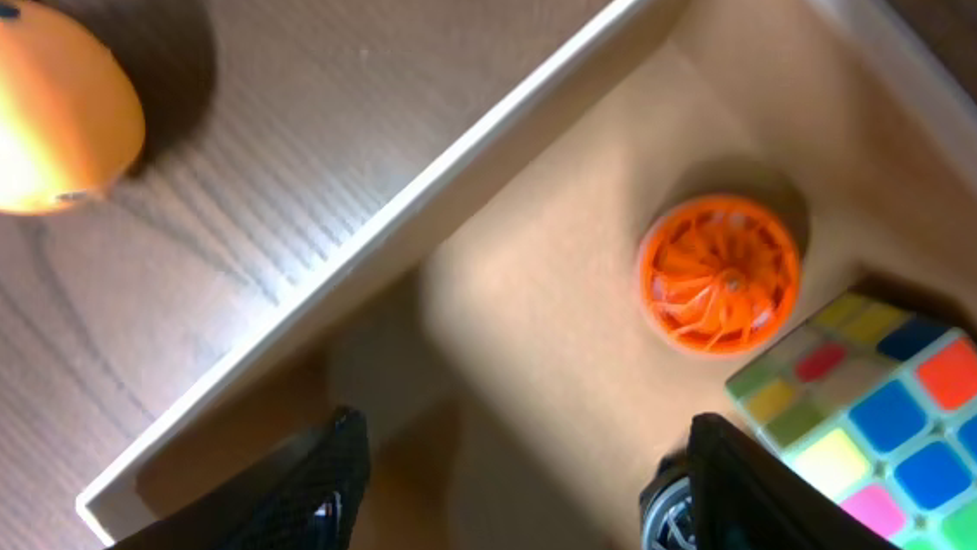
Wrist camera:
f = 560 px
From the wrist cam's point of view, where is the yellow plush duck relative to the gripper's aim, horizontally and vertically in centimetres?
left by 13.9 centimeters, then up by 4.2 centimeters
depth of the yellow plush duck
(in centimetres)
approximately 16.5 centimeters
